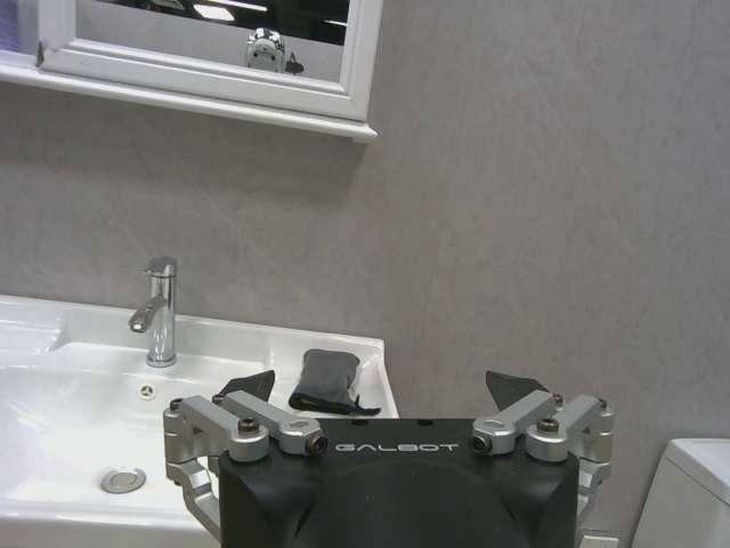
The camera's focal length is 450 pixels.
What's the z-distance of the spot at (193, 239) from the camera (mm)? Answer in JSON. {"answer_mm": 816}
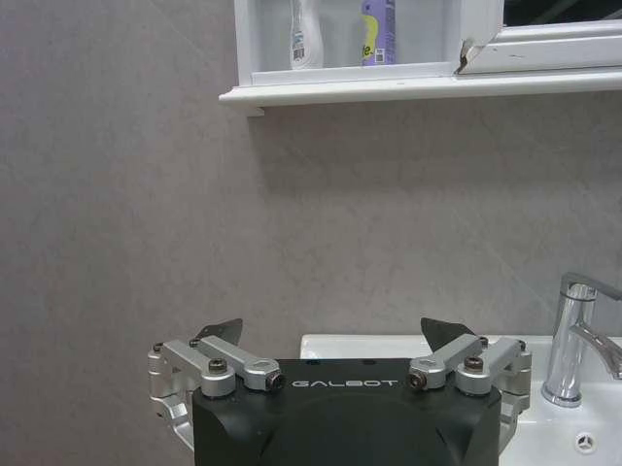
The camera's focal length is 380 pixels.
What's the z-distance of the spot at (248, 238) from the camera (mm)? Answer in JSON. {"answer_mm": 643}
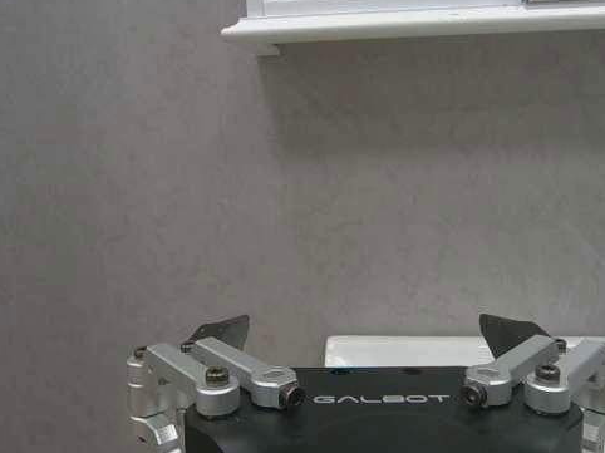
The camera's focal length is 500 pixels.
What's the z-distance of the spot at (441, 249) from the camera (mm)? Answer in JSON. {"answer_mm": 620}
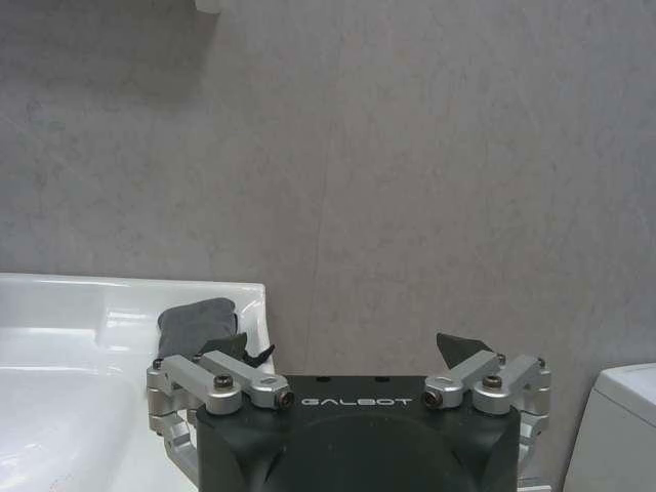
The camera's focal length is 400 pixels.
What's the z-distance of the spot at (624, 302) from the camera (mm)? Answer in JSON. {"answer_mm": 772}
